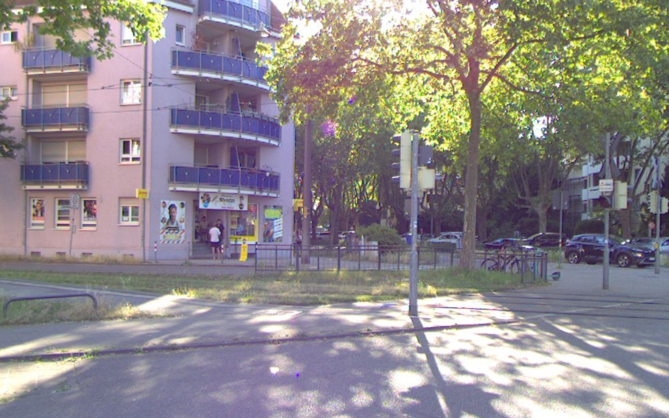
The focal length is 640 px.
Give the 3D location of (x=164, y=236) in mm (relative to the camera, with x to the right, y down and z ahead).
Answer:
(-8332, 1283, 31001)

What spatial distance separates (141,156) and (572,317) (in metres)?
23.4

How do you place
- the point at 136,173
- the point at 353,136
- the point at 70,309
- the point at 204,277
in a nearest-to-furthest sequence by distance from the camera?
1. the point at 70,309
2. the point at 204,277
3. the point at 136,173
4. the point at 353,136

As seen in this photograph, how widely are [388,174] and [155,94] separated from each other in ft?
69.0

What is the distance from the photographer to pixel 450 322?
10997mm

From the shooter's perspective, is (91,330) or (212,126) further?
(212,126)

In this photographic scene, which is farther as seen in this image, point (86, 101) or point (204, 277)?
point (86, 101)

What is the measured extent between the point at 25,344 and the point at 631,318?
403 inches

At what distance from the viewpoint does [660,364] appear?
7.77 m

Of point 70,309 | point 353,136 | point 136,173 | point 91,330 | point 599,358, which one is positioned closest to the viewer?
point 599,358

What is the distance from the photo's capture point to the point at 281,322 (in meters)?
10.5

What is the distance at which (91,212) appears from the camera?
103 ft

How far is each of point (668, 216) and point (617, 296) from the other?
4529 centimetres

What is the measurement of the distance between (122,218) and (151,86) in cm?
624

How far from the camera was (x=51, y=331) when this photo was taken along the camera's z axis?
9.33 m

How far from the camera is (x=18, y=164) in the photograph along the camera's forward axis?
3150cm

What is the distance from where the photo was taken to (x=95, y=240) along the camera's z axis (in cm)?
3101

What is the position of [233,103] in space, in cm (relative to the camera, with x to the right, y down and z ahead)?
(-528, -525, 3314)

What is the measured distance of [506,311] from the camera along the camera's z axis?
12.6 m

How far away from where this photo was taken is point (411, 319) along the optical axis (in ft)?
35.5

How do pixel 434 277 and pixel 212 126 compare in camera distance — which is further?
pixel 212 126

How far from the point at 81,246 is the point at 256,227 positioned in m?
9.11

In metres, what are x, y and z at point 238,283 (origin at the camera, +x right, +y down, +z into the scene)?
(-2.66, 1.97, 17.49)
